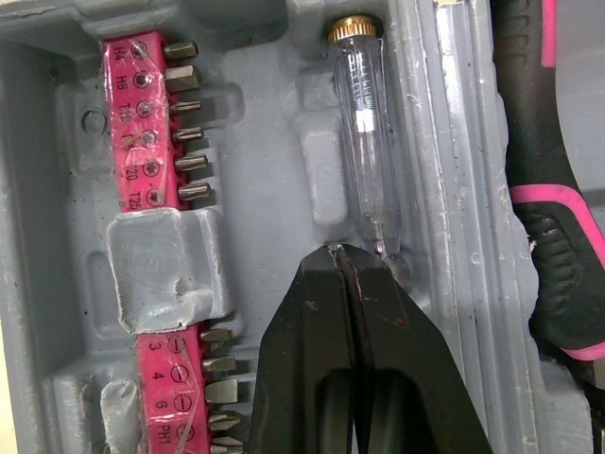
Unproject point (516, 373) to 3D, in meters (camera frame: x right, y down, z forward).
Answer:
(0.052, 0.036, 0.091)

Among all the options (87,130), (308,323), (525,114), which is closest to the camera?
(308,323)

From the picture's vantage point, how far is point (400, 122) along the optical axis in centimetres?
9.5

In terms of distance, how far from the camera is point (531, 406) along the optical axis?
0.091 meters

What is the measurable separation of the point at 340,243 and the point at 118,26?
0.264ft

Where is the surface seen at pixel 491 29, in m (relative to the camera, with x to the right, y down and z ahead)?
(0.045, -0.048, 0.089)

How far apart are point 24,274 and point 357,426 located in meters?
0.093

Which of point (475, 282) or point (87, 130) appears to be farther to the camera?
point (87, 130)

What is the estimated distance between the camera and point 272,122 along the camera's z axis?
105 mm

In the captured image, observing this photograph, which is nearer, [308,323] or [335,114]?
[308,323]

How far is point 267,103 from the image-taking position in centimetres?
10.5

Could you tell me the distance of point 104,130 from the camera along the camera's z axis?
111mm

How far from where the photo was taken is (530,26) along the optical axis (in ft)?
0.286

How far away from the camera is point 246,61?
10.6cm

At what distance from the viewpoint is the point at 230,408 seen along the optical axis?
104 mm

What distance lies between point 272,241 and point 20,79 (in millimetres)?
82

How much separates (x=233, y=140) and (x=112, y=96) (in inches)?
1.30

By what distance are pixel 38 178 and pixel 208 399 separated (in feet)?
0.256

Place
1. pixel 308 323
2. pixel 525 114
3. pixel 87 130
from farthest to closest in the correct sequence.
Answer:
pixel 87 130
pixel 525 114
pixel 308 323

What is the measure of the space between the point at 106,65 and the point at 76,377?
0.086 meters

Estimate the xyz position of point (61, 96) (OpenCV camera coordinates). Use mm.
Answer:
(-74, -40, 111)

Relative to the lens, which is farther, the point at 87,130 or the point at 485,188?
the point at 87,130

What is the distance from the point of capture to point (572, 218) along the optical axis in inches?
3.41
